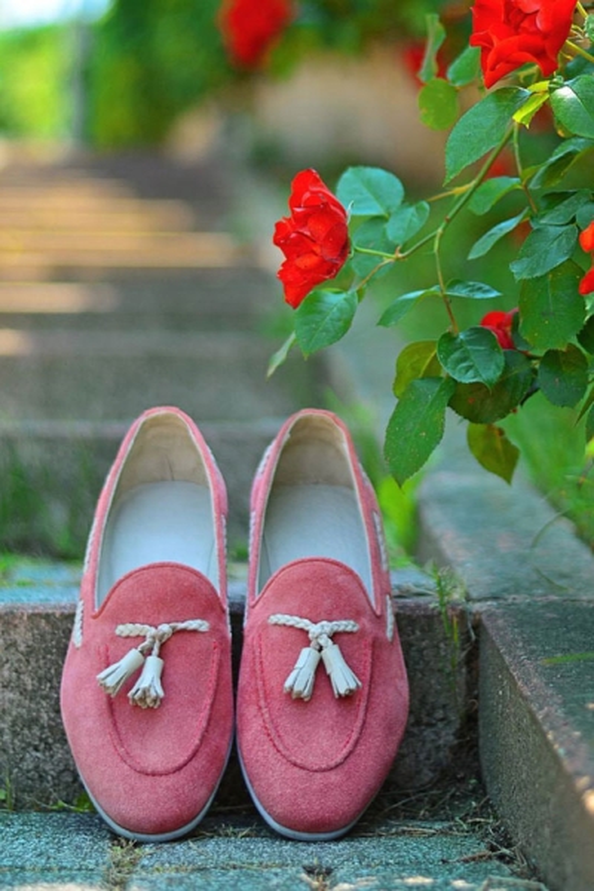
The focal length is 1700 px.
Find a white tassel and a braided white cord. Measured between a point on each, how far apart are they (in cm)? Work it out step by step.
White tassel: at (149, 685), depth: about 90.2 cm
Braided white cord: at (159, 631), depth: about 92.7 cm
Offset across the image: about 2.6 cm
Depth offset = 92.7 - 90.2 = 2.5 cm
Straight-line distance = sqrt(offset across the image^2 + depth offset^2) = sqrt(2.6^2 + 2.5^2) = 3.6 cm
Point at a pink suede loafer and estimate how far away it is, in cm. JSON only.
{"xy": [153, 637], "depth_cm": 92.5}
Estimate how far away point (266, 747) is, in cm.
90.4
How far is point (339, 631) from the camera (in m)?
0.933
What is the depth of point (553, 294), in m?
0.862
